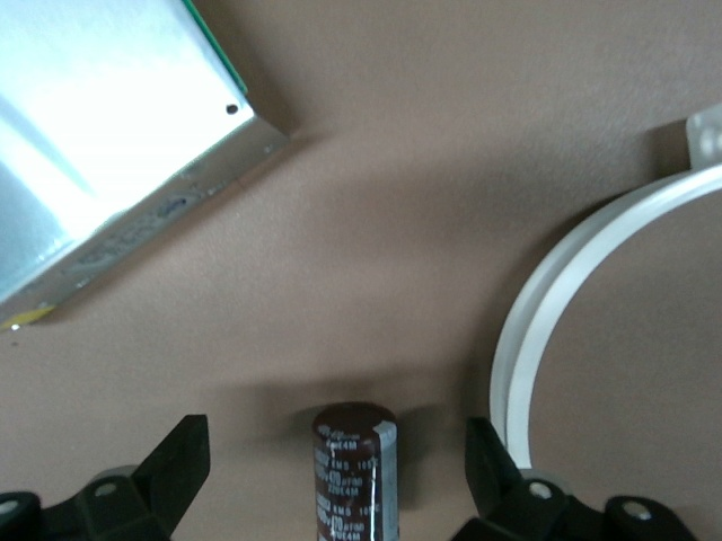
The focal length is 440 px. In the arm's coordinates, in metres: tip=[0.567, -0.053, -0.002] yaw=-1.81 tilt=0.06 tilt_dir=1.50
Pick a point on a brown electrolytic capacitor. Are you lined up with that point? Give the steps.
Brown electrolytic capacitor: pixel (355, 475)
Going straight down, the gripper lands at: (337, 440)
Error right in the picture ≈ 0.008 m
Error up in the picture ≈ -0.001 m
Picture right, in the arm's axes = (cos(yaw), sin(yaw)) = (cos(-1.81), sin(-1.81)) = (-0.237, -0.972)
Picture up, in the arm's axes = (-sin(yaw), cos(yaw)) = (0.972, -0.237)
Move = error right × picture right + error up × picture up = 0.008 × (-0.237, -0.972) + (-0.001) × (0.972, -0.237) = (-0.003, -0.008) m
New position = tip + move = (0.567, -0.053) + (-0.003, -0.008) = (0.564, -0.061) m
Distance to move = √((-0.003)² + (-0.008)²) = 0.009 m
Lined up (within 0.02 m)? 0.009 < 0.02, so yes
